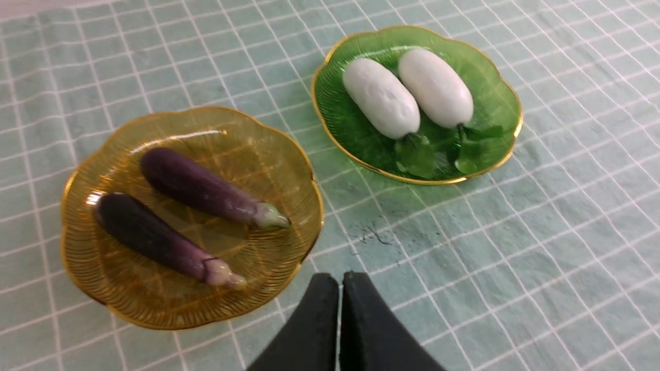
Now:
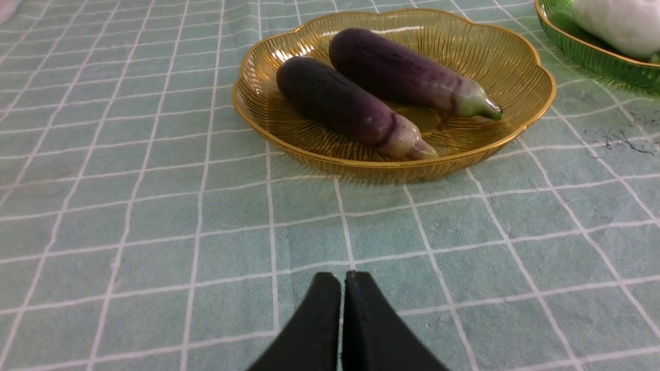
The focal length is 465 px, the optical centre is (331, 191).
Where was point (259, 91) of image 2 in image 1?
[85, 230]
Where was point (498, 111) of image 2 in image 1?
[288, 223]
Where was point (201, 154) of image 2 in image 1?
[46, 304]
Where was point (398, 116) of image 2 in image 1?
[208, 263]
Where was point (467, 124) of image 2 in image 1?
[267, 233]
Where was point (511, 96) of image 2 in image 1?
[298, 201]
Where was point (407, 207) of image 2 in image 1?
[228, 334]
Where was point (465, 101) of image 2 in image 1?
[262, 220]
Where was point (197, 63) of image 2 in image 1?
[8, 174]
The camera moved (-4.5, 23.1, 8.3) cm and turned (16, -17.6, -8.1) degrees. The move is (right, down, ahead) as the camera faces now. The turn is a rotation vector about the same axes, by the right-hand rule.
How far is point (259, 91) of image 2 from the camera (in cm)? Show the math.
Match in image 1: (85, 230)
Lens distortion: small
With the camera's turn undone = (85, 230) rotated by (-16, 17.6, 8.1) degrees = (228, 332)
Parallax in y = 332 - 91 = 241 px
Pixels from centre = 332 - 191 = 141 px
Depth = (focal length * move down - pixels from centre * move ahead) / parallax = (465 * 23.1 - 141 * 8.3) / 241 = (10741.5 - 1170.3) / 241 = 9571.2 / 241 = 39.7 cm
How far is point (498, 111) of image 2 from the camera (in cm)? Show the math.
Match in image 1: (288, 223)
Lens distortion: small
With the camera's turn undone = (288, 223) rotated by (-16, 17.6, 8.1) degrees = (420, 366)
Parallax in y = 366 - 111 = 255 px
Pixels from centre = 366 - 191 = 175 px
Depth = (focal length * move down - pixels from centre * move ahead) / parallax = (465 * 23.1 - 175 * 8.3) / 255 = (10741.5 - 1452.5) / 255 = 9289 / 255 = 36.4 cm
